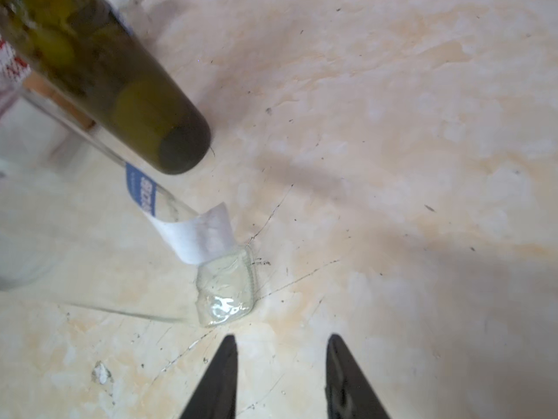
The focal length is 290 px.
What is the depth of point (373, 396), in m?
0.072
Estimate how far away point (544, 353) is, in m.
0.152
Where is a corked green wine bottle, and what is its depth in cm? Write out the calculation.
Position in the image: (48, 12)
Endpoints: (33, 68), (104, 0)
Span in pixels = sqrt((104 - 33)**2 + (68 - 0)**2) = 98 px
True span ~ 6.8 cm
Depth = focal length * true span / span in pixels = 290 * 6.8 / 98 = 20.1 cm
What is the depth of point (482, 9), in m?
0.266
